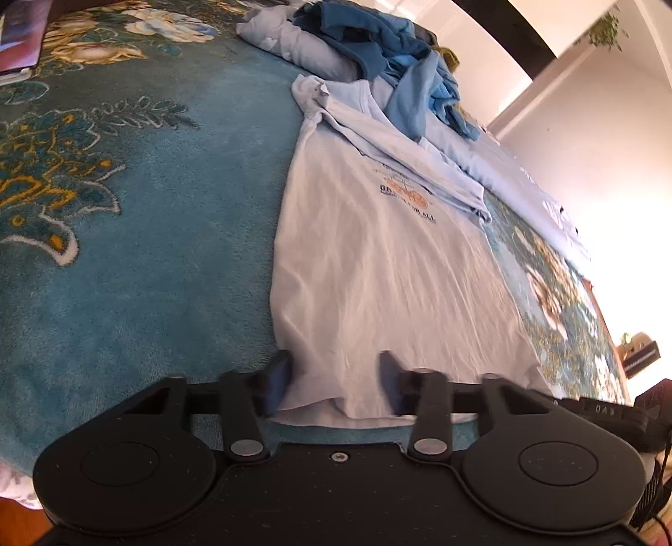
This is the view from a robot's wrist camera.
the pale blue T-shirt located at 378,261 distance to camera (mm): 248
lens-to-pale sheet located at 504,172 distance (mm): 714
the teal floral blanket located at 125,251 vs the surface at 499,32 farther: surface at 499,32
